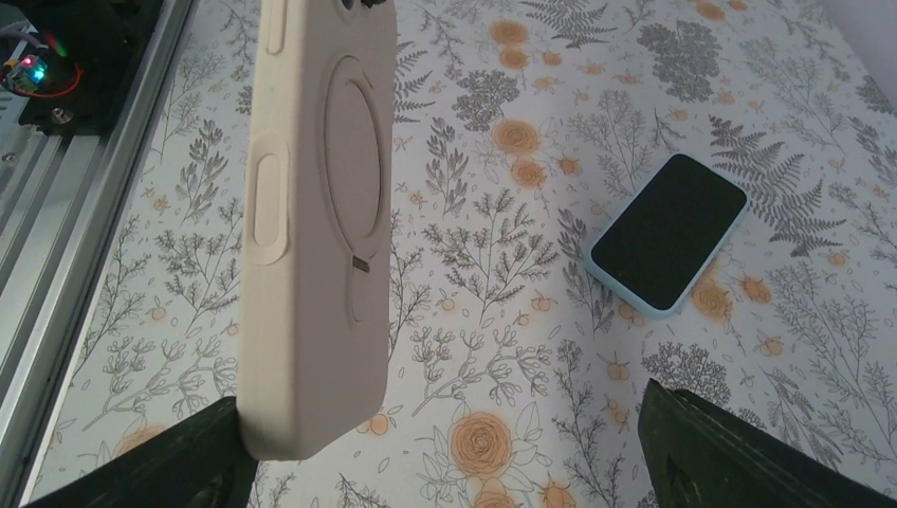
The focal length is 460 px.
Which way should the camera pan to push the phone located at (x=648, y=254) further from the centre of the view, left or right?
left
If a crop mistakenly cut the phone out of the photo, which half was removed, left or right?
right
